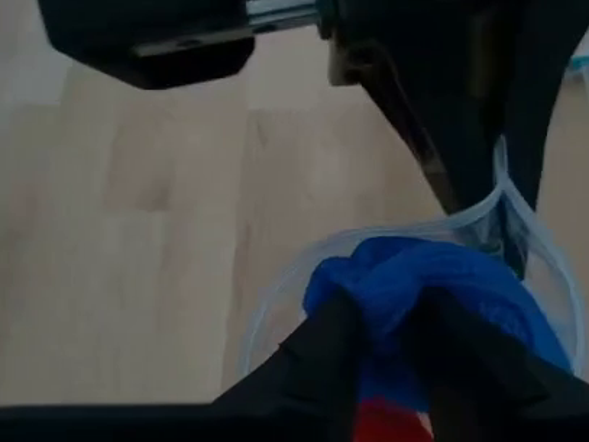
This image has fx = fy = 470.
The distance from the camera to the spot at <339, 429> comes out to 6.8 centimetres.
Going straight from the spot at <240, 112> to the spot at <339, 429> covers 22.7 centimetres.
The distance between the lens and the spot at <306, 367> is 6.6 centimetres.
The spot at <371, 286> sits 9.5 centimetres from the camera.
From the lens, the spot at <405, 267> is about 9.7 centimetres away.
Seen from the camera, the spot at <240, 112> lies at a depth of 27.2 centimetres.
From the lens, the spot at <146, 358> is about 24.1 centimetres away.
